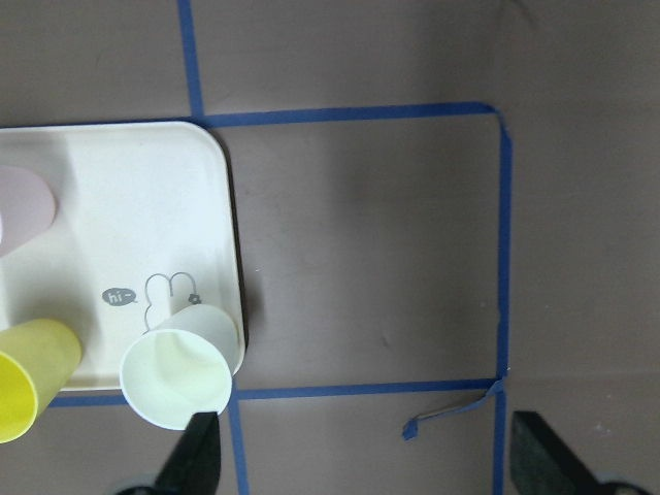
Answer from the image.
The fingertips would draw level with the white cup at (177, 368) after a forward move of 23cm.
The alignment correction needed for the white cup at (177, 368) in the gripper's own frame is 14cm left and 7cm down.
